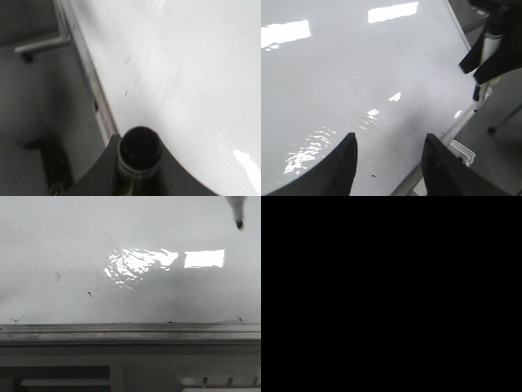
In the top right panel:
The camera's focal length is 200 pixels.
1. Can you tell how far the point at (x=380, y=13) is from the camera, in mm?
About 380 millimeters.
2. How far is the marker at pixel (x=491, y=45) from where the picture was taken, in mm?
Depth: 216 millimeters.
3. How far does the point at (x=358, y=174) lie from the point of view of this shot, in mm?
Maybe 278 millimeters.
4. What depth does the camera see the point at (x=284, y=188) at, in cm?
I'd estimate 6.3 centimeters.
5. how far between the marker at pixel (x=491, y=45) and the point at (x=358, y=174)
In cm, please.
Around 23.1 centimeters, point to point.
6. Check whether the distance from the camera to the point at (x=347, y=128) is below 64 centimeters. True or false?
true
